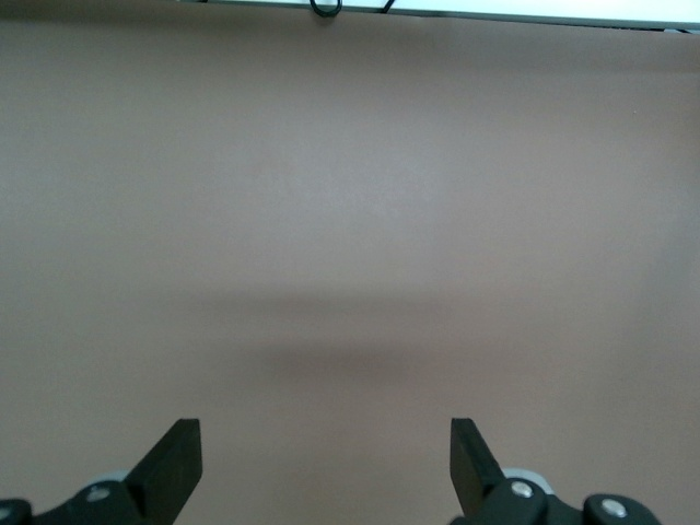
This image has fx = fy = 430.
How far is the surface at <33, 225> from me, looking through this camera? Roughly is fine.
Answer: 53 cm
How much distance lies between the surface at <136, 172> and the surface at <468, 438>, point to point? Roughly is fine.
Answer: 54 cm
How far does the camera sit from the surface at <178, 346>? Roughly is fine.
Answer: 55 cm
Find the depth of the surface at <520, 106>. Roughly is fine.
Answer: 54 cm
